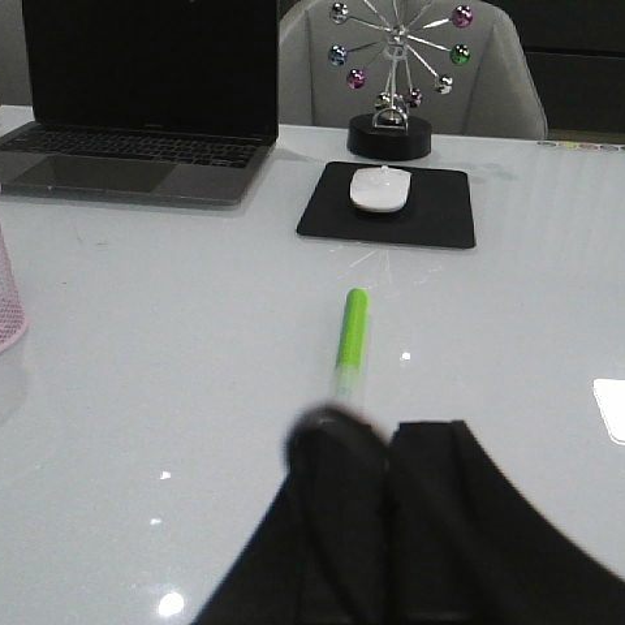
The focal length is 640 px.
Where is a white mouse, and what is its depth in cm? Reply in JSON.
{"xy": [376, 188], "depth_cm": 63.4}
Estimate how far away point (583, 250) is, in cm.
58.4
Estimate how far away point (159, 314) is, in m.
0.46
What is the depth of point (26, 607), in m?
0.26
